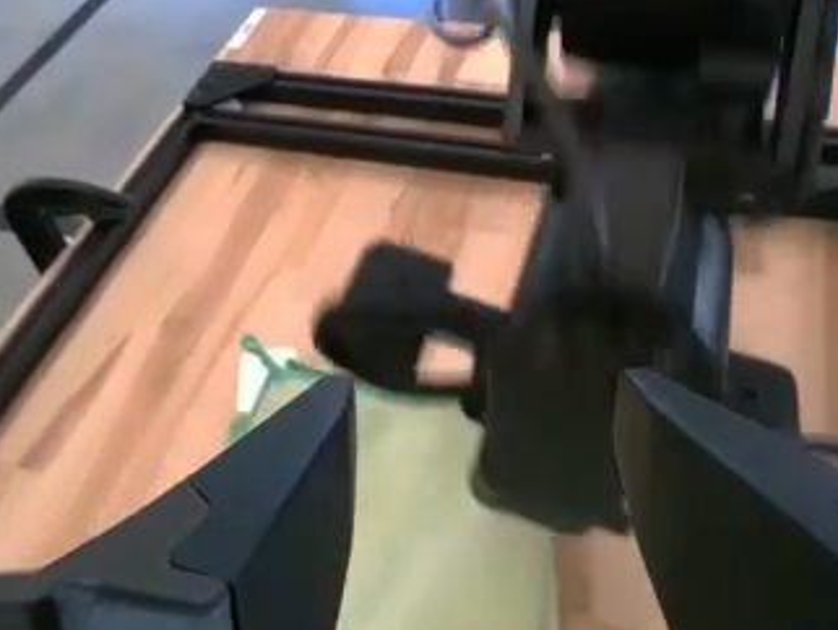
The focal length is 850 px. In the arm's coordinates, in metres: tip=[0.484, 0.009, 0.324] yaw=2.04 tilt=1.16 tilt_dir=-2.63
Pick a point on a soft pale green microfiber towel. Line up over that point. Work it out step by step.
Soft pale green microfiber towel: pixel (435, 558)
Going straight down, the gripper lands: below the picture
Offset right in the picture ~ -0.025 m
Offset up in the picture ~ 0.141 m
Picture right, in the arm's axes = (cos(yaw), sin(yaw)) = (cos(2.04), sin(2.04)) = (-0.452, 0.892)
Picture up, in the arm's axes = (-sin(yaw), cos(yaw)) = (-0.892, -0.452)
Move = offset right * picture right + offset up * picture up = -0.025 * (-0.452, 0.892) + 0.141 * (-0.892, -0.452) = (-0.114, -0.086) m
Target = tip + move = (0.484, 0.009) + (-0.114, -0.086) = (0.370, -0.077) m
Length of the move = sqrt((-0.114)**2 + (-0.086)**2) = 0.143 m
Lined up before moving (within 0.02 m)? 0.143 >= 0.02, so no
